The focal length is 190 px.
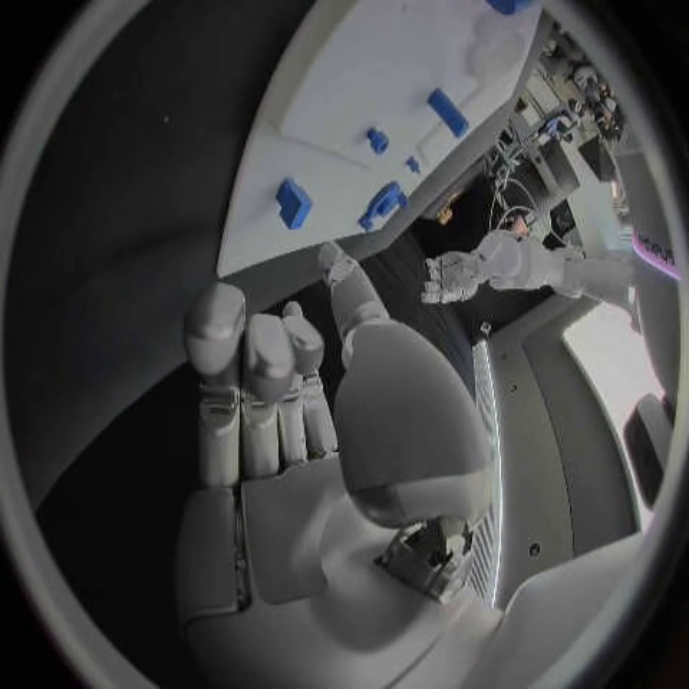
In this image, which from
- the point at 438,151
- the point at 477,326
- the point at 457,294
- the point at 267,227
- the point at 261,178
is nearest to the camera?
the point at 261,178

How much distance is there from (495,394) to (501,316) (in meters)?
1.06

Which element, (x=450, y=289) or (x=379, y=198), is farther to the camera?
(x=450, y=289)

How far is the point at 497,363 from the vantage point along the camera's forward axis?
2.11m

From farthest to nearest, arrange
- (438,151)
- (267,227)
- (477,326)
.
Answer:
(477,326) → (438,151) → (267,227)

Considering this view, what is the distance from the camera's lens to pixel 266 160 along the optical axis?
9.2 centimetres

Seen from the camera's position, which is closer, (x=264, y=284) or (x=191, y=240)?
(x=191, y=240)

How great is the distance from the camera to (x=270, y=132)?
78 mm

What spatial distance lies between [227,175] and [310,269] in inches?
10.24

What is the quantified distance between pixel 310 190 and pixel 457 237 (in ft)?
9.28

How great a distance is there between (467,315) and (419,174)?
3.01 meters

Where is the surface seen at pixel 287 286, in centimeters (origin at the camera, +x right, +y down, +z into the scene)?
(-9.0, -8.2, 33.0)

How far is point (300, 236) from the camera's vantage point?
0.21 meters

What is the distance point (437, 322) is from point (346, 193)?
6.748 ft

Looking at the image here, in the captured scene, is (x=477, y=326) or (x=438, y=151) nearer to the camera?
(x=438, y=151)

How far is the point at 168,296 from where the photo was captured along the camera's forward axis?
4.75 inches

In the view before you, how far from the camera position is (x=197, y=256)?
11.8cm

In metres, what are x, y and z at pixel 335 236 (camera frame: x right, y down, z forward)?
(-0.006, -0.133, 0.281)

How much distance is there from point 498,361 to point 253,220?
9.880 feet

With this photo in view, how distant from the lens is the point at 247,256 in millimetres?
163

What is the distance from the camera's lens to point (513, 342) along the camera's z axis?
2.00 m

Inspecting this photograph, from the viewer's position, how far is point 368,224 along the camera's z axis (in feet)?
0.93

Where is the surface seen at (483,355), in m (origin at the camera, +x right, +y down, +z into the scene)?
(2.175, 0.135, 2.446)
